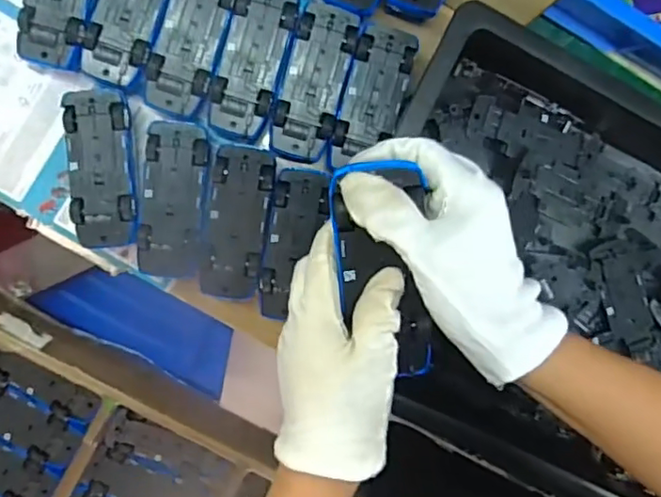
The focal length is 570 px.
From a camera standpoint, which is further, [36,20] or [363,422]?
[36,20]

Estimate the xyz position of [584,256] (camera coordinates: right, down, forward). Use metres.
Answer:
(0.233, 0.006, 0.534)

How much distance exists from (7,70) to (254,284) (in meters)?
0.29

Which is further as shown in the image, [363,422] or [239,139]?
[239,139]

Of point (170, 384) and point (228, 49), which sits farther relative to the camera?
point (170, 384)

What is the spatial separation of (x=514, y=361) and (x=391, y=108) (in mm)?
260

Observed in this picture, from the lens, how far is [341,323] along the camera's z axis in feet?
1.07

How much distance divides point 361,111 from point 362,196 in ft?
0.67

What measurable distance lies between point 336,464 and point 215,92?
11.99 inches

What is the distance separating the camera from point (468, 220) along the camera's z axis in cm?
29.8

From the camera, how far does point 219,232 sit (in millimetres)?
481

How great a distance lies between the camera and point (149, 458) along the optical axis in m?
0.64

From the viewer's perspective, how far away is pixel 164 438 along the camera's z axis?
0.63 m

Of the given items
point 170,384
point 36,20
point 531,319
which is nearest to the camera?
point 531,319

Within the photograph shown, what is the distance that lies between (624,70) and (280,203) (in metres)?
0.36

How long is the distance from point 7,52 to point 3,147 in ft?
0.27

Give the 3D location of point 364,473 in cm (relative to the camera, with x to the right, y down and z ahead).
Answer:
(1.7, 11.6, 31.2)

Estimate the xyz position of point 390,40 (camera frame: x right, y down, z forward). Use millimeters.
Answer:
(51, -177, 472)

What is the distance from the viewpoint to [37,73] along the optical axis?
0.48 meters

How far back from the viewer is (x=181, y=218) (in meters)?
0.48

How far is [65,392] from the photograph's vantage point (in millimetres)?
617

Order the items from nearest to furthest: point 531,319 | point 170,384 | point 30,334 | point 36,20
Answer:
point 531,319 → point 36,20 → point 30,334 → point 170,384

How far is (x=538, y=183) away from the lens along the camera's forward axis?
1.730 ft
